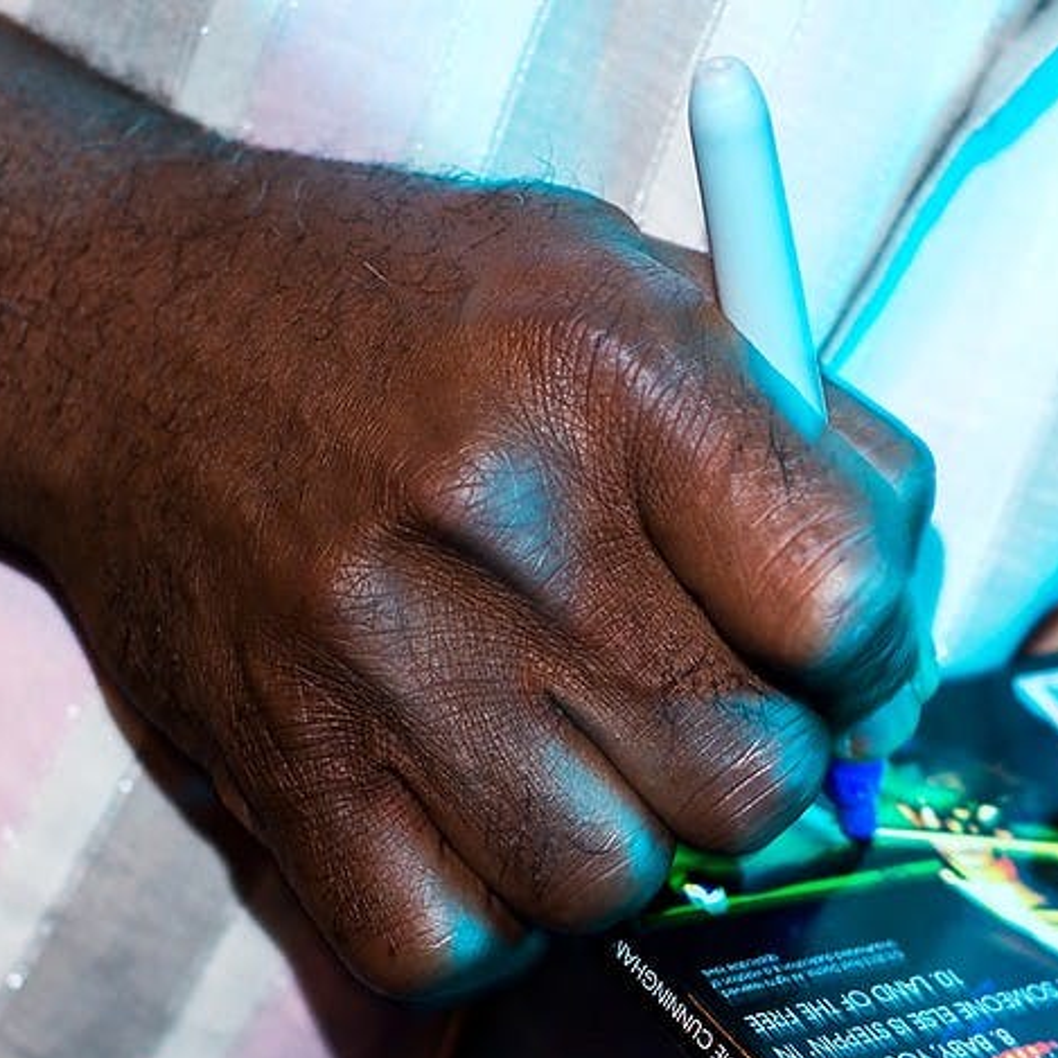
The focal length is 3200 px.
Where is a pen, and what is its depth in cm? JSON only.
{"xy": [765, 301], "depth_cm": 53.4}
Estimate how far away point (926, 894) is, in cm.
59.9
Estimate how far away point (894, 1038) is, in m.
0.555
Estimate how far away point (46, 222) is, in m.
0.572
